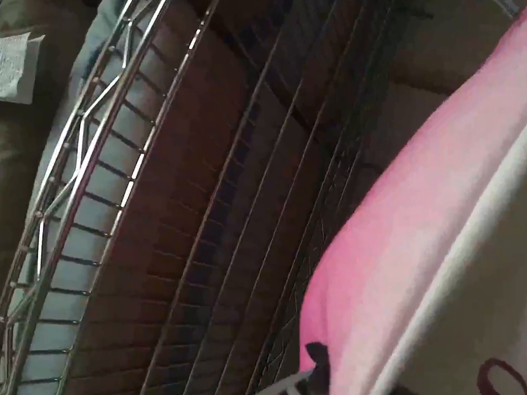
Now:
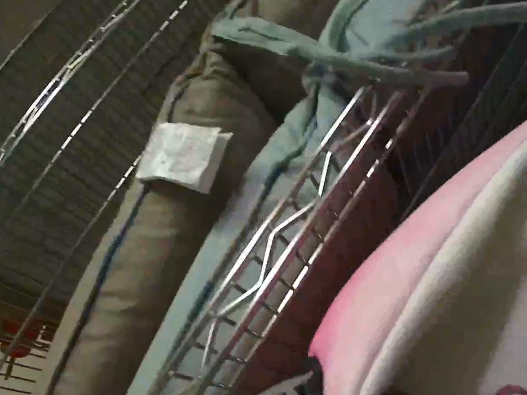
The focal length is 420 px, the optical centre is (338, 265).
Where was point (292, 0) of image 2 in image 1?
out of view
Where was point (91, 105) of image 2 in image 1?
out of view
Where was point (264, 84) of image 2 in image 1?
out of view
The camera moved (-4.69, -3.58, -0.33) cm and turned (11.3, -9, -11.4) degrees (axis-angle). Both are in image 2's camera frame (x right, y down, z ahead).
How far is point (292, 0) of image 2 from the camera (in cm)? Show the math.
In image 1: out of view, so can't triangulate
Depth by eye ≈ 35.4 cm
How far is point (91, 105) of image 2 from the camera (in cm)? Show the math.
In image 1: out of view, so can't triangulate
Depth by eye ≈ 49.7 cm
